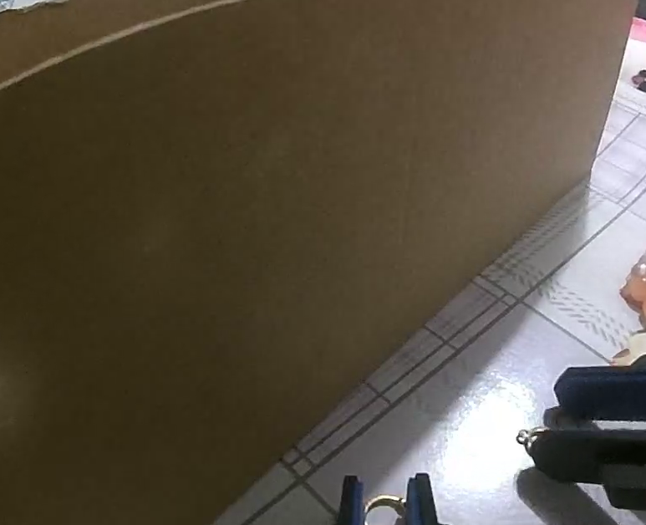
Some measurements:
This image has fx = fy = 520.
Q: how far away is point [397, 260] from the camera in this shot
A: Depth: 128 millimeters.
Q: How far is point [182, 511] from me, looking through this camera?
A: About 105 millimeters.
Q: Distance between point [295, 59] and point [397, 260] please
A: The distance is about 67 millimeters.
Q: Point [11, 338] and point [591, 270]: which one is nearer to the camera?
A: Point [11, 338] is closer.
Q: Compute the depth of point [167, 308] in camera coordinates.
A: 77 millimeters.
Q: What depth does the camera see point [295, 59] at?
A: 73 millimeters from the camera.
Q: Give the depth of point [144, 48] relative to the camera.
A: Roughly 55 millimeters from the viewpoint.
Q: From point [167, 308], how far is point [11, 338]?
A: 26 millimeters
